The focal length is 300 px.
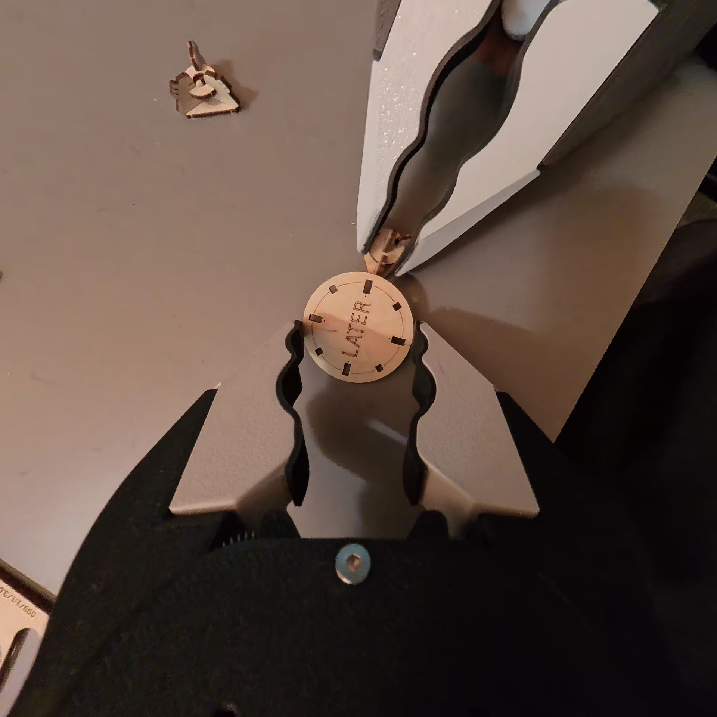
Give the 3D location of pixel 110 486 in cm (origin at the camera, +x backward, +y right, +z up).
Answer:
(-14.5, -12.0, -6.2)

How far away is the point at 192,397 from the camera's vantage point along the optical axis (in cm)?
15.0

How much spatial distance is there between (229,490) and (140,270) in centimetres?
14.3

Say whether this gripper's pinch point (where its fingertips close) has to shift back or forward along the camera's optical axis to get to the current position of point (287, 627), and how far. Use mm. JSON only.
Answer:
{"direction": "back", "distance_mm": 109}

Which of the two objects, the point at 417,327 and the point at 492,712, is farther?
the point at 417,327

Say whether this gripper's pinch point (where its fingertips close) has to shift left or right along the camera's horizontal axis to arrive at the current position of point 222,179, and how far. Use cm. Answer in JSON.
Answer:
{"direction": "left", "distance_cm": 7.2}

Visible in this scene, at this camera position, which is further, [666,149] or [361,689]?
[666,149]

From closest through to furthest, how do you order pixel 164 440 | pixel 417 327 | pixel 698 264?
pixel 164 440 → pixel 417 327 → pixel 698 264

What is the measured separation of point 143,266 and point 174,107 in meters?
0.089

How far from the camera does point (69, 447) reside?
14.6cm

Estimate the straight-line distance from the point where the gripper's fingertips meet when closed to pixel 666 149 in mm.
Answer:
198

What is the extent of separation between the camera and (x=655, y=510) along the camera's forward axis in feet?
0.424

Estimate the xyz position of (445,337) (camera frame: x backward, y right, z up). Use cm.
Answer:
(-15.6, 4.5, 1.1)

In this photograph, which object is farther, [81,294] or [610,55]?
[81,294]

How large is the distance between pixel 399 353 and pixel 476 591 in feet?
0.341

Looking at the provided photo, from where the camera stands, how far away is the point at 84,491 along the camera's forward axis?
0.145 meters

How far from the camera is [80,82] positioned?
0.162m

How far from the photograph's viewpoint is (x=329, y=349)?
0.146 metres

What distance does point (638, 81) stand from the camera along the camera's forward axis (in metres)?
0.087

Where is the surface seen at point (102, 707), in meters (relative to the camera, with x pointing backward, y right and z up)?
(-0.037, -0.031, -0.043)

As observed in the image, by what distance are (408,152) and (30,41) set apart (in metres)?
0.225

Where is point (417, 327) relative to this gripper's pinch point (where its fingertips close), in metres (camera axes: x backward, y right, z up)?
(0.019, 0.026, -0.001)

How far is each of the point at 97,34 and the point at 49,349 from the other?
0.568 feet

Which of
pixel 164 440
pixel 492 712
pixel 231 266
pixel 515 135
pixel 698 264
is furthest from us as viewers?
pixel 698 264

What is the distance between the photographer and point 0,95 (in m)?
0.160

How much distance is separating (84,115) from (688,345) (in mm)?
338

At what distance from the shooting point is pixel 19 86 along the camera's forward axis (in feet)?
0.527
